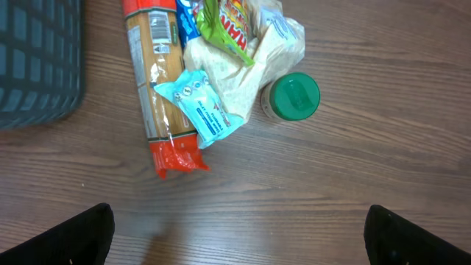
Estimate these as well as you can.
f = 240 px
[INFO] sideways alignment to the grey basket located at [41, 23]: Left 19.5 centimeters
[INFO] sideways alignment to the packet located at [223, 18]: Left 1.6 centimeters
[INFO] up/down move to align with the packet located at [223, 18] (tool frame): Up 6.9 centimeters
